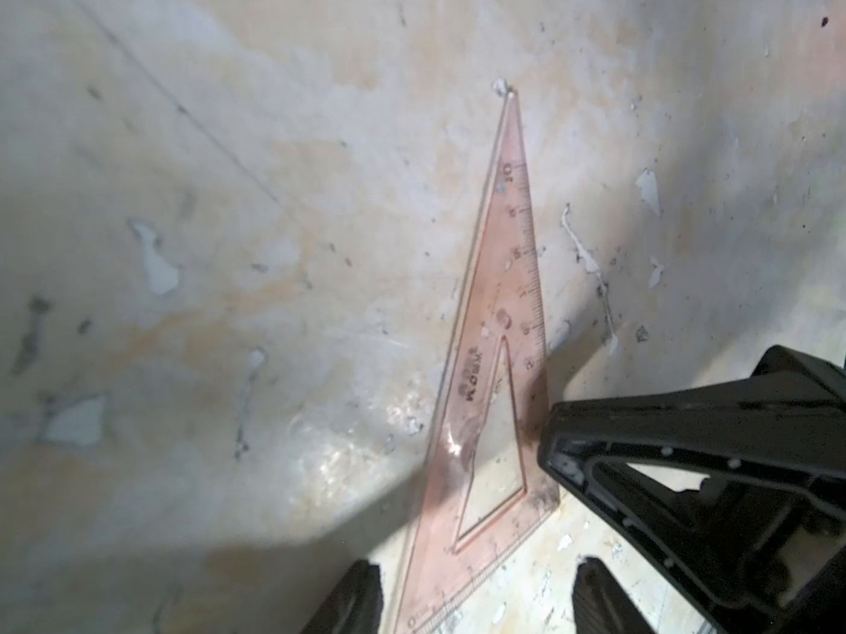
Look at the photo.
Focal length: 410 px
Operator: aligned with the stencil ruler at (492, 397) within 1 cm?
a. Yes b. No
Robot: b
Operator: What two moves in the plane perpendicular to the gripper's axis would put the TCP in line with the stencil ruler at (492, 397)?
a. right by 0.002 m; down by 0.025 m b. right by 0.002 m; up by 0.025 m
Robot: b
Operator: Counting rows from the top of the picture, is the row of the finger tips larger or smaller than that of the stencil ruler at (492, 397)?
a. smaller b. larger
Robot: b
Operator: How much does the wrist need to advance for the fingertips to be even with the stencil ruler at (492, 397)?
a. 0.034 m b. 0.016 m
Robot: a
